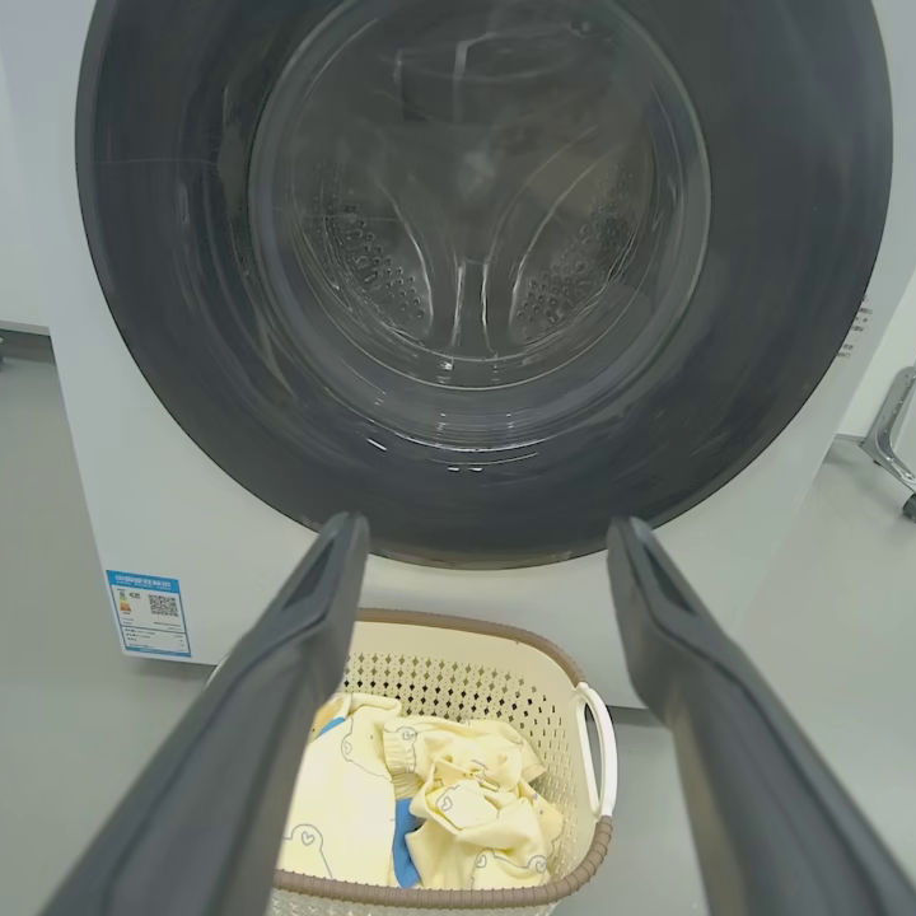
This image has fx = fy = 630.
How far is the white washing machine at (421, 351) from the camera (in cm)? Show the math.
True size ~ 54.9 cm
Edges: (56, 351), (839, 351)
Size in pixels = 839 - 56 = 783 px
Distance = focal length * true size / size in pixels = 630 * 54.9 / 783 = 44.2 cm
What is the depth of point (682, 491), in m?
0.464
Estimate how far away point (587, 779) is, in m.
0.464
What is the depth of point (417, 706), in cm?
60.4
